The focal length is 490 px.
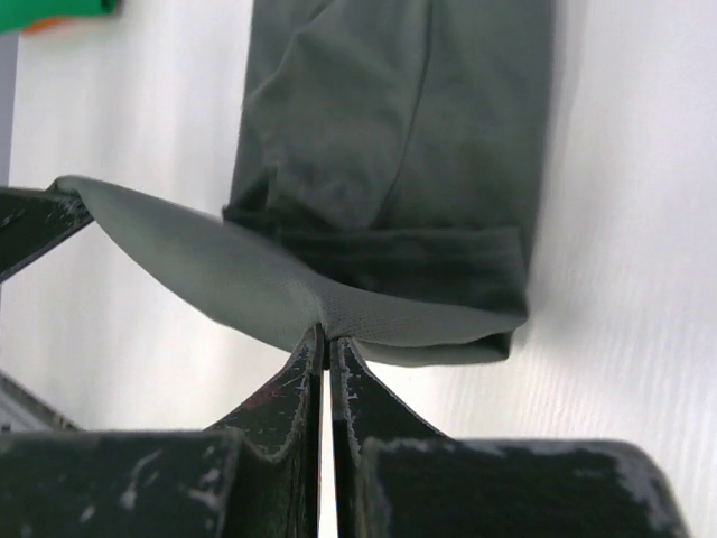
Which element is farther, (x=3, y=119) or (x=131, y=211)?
(x=3, y=119)

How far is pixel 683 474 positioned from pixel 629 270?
0.090 m

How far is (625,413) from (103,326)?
457 millimetres

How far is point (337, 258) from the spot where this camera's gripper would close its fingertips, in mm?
154

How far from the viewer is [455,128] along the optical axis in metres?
0.270

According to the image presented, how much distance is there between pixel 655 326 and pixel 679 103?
0.321 feet

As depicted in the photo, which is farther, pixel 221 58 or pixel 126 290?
pixel 126 290

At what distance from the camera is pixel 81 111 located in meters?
0.511

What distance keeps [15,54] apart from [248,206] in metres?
0.564

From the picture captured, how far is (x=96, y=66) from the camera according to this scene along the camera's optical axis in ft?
1.622

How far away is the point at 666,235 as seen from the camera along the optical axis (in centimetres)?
21.5

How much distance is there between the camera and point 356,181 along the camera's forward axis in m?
0.305

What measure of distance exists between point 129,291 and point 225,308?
31.2 centimetres

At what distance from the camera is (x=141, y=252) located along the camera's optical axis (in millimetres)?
214

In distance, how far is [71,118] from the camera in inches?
20.63

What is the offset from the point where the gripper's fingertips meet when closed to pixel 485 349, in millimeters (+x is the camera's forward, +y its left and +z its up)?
(101, -74, -19)

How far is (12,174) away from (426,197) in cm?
60.2

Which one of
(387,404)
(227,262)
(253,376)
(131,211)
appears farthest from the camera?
(253,376)

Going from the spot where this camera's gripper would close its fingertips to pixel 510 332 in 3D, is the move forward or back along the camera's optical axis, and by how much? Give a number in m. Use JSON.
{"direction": "forward", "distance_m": 0.099}

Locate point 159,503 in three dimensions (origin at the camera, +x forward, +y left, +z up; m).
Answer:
(0.031, 0.013, -0.015)

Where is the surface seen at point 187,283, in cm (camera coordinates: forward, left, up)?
(19.8, 7.1, -0.6)

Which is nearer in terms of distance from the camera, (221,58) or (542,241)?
(542,241)

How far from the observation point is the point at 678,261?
213 mm

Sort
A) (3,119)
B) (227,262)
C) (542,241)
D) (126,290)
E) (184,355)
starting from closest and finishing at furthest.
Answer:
(227,262), (542,241), (184,355), (126,290), (3,119)

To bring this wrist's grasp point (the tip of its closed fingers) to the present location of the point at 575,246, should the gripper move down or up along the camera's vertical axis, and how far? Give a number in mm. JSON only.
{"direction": "up", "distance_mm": 33}

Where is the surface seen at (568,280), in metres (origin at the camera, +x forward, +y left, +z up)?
(0.237, -0.101, -0.006)

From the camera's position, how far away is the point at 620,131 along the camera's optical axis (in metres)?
0.226
